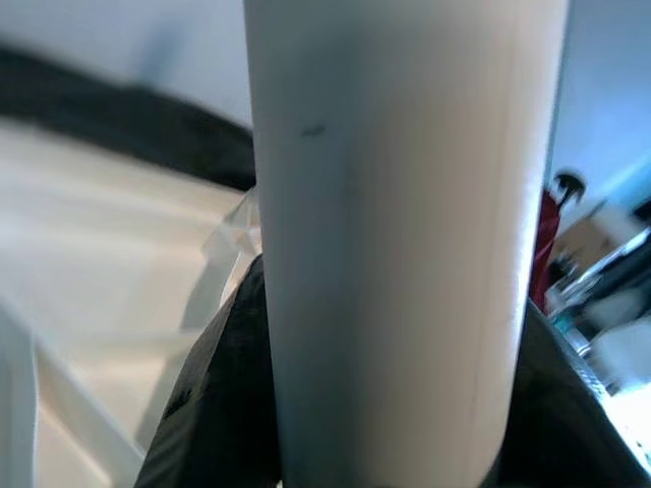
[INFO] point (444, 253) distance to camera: 2.1 inches.
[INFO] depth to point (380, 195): 2.1 inches.
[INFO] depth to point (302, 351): 2.2 inches.
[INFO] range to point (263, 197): 2.5 inches.
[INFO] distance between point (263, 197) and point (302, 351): 0.9 inches.
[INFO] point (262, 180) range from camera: 2.5 inches.
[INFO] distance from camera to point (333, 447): 2.2 inches.
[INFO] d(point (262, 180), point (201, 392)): 1.2 inches.
